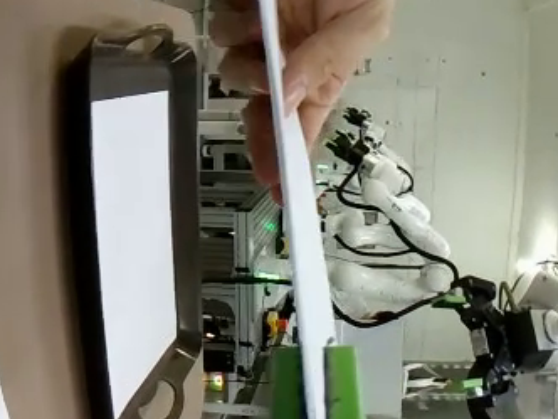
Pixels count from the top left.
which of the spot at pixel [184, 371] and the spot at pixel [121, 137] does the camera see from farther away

The spot at pixel [184, 371].

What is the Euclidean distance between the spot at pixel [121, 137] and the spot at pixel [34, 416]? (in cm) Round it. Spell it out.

Twenty-six centimetres.

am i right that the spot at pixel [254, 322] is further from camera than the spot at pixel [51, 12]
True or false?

True.

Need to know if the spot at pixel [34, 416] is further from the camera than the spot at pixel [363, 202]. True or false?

False.

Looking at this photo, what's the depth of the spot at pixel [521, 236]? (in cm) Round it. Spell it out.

Five hundred fifty-five centimetres.

